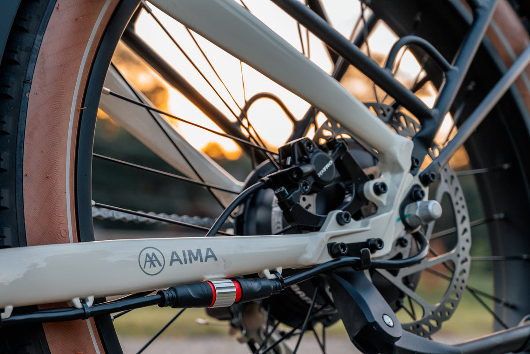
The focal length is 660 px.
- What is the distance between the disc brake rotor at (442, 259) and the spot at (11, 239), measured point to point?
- 39.3 cm
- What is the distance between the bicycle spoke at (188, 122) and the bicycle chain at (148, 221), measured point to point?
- 14.0 cm
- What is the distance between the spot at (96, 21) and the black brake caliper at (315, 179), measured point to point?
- 19.6 cm
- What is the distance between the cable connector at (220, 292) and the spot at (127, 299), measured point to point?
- 5.9 cm
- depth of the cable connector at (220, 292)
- 41.0 cm
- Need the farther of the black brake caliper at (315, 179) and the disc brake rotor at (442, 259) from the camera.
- the disc brake rotor
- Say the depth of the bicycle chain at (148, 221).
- 61.0 cm
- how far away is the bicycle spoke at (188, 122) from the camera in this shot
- 49.9 cm
